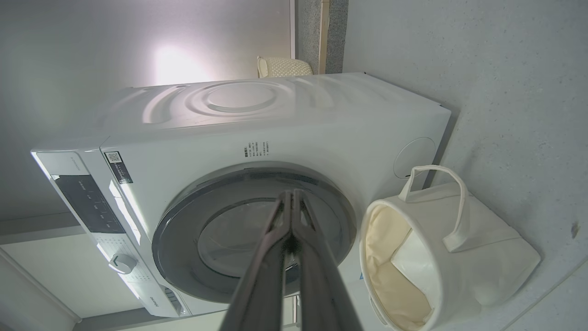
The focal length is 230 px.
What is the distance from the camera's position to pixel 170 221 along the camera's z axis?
440 mm

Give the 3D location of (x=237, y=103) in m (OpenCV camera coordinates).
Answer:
(-0.125, -0.143, 0.512)

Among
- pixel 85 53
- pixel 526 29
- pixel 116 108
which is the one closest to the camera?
pixel 526 29

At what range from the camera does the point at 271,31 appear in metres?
1.178

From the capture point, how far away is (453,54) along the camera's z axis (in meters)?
0.498

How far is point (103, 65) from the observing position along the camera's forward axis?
1047 millimetres

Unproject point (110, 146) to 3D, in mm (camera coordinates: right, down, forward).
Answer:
(-303, -33, 369)

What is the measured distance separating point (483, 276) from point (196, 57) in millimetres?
1344

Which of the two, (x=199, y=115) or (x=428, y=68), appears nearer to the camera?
(x=199, y=115)

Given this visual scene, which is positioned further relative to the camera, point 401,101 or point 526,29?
point 401,101

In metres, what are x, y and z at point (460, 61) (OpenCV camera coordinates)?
(0.370, -0.232, 0.483)

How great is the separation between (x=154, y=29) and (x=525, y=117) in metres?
1.371

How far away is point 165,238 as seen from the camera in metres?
0.459

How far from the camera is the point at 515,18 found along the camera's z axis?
0.365 meters

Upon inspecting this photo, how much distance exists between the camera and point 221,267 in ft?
2.042

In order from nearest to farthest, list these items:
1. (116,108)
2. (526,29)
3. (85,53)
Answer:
(526,29)
(116,108)
(85,53)

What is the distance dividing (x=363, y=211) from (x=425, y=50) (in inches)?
17.75

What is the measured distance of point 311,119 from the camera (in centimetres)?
44.1

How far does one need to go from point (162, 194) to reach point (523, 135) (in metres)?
0.674

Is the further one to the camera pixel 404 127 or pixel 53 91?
pixel 53 91

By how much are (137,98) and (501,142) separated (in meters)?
0.813

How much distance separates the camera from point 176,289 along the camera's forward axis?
588 millimetres

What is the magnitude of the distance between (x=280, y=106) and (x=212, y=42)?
2.912 feet
